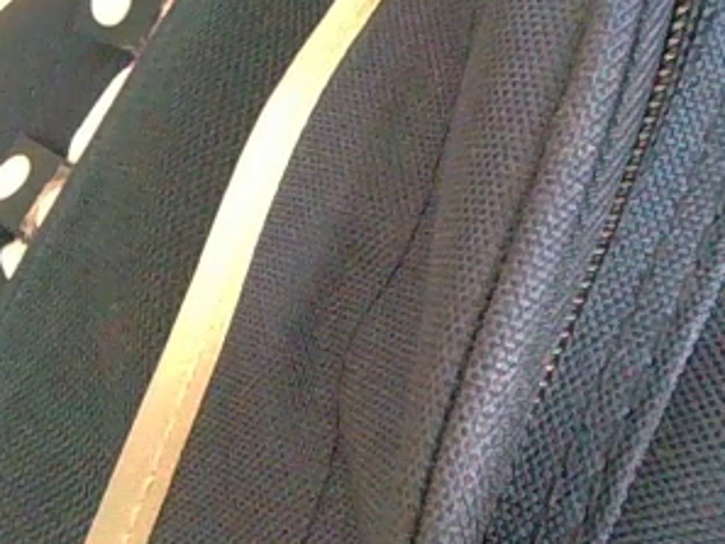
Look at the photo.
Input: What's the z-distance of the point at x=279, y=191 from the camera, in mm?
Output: approx. 125 mm
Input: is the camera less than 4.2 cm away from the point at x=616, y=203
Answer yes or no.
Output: no
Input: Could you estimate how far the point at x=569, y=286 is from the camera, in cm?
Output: approx. 8.7 cm
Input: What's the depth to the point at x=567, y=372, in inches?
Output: approx. 3.5 in
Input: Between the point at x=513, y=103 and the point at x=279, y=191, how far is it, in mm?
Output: approx. 42 mm
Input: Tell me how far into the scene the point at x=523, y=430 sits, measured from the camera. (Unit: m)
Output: approx. 0.085 m
